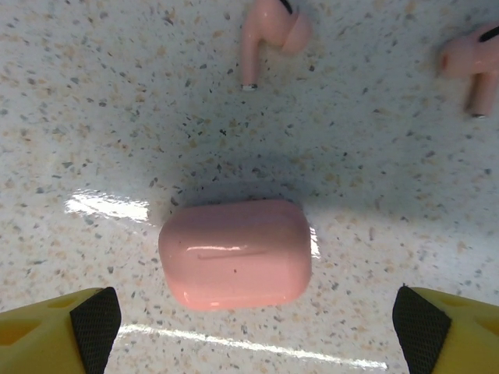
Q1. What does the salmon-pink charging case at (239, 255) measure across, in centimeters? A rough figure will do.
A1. Maybe 6 centimeters.

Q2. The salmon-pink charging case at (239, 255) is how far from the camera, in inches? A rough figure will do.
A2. About 5 inches.

